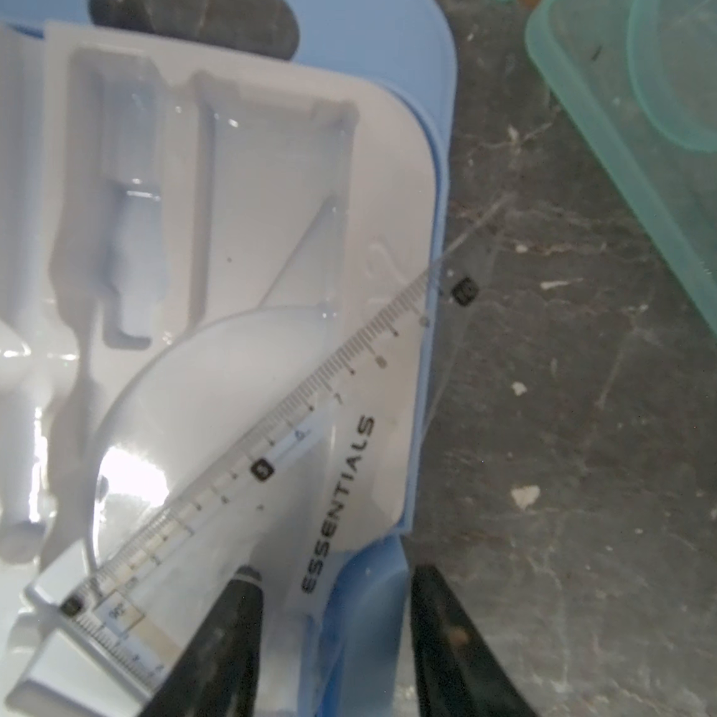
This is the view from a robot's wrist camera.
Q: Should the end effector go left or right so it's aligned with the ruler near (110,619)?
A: left
